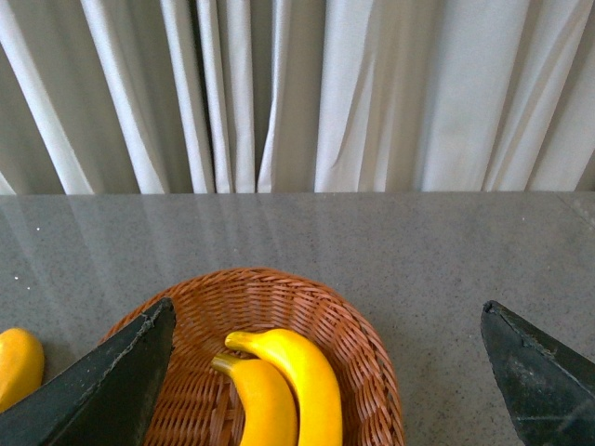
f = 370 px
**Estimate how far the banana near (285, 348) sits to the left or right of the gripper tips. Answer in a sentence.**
Relative to the jaws, the side-to-side position of the banana near (285, 348) is 2 cm to the left.

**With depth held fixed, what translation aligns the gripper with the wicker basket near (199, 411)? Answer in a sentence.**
To center the wicker basket near (199, 411) on the tool axis, the gripper moves 9 cm to the left and 22 cm down.

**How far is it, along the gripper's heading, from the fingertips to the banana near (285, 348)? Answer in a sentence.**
Measured along the approach axis, the fingertips are short of the banana near (285, 348) by 14 cm.

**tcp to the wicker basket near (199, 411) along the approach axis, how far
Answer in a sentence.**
Only counting the approach direction, the wicker basket near (199, 411) is forward of the fingertip plane by 11 cm.

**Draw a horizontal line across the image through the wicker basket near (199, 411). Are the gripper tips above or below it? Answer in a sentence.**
The gripper tips appear above the wicker basket near (199, 411) in the image.

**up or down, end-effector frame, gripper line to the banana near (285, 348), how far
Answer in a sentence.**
In the wrist view, the vertical jog that puts the tool tip in line with the banana near (285, 348) is 18 cm down.

